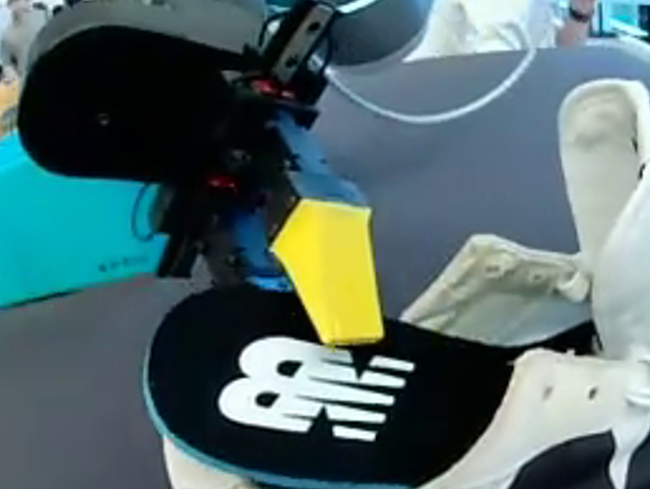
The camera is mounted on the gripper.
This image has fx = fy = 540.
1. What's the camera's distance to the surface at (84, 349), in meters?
0.390
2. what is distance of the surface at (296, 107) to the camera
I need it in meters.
0.190
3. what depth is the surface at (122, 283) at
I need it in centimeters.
46.4
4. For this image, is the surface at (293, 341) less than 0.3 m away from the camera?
yes
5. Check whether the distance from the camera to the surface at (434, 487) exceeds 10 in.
no
